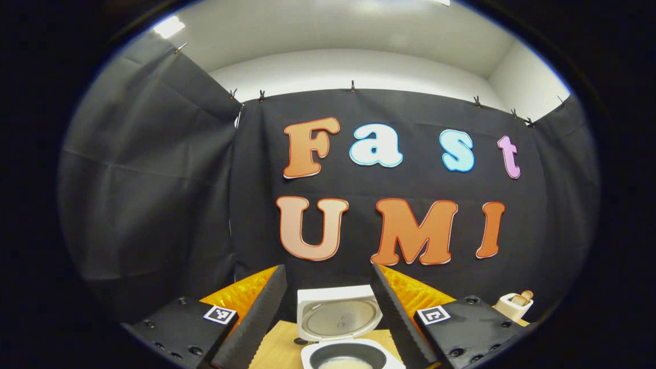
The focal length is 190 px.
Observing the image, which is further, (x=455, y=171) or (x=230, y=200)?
(x=230, y=200)

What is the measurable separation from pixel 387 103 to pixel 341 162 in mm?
440

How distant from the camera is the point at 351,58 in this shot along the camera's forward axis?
3.231 ft

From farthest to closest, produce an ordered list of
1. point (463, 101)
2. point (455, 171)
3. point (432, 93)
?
1. point (432, 93)
2. point (463, 101)
3. point (455, 171)

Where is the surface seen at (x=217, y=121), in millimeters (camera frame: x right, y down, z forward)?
(-574, -378, 765)

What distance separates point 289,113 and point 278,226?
0.655 meters

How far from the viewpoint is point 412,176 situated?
2.273 ft

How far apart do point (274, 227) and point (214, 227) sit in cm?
29.6

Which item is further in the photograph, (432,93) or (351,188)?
(432,93)

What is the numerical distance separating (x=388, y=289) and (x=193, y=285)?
0.821 m

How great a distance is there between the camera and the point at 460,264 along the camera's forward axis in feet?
1.841

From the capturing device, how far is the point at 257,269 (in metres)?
0.774

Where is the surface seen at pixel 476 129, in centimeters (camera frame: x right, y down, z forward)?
(78.6, -35.0, 68.3)

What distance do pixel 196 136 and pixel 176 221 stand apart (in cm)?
42.6

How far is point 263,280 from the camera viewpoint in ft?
0.361

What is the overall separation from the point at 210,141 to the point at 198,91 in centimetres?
30.4

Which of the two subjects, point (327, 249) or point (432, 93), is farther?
point (432, 93)

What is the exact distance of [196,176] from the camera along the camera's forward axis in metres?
0.632

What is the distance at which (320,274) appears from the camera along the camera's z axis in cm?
68.7

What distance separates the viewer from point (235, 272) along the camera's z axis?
0.759 metres

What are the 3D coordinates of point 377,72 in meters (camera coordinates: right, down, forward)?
(0.317, -0.826, 0.938)

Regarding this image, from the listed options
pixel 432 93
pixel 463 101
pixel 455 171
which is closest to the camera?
pixel 455 171

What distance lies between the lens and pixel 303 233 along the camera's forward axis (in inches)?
28.94
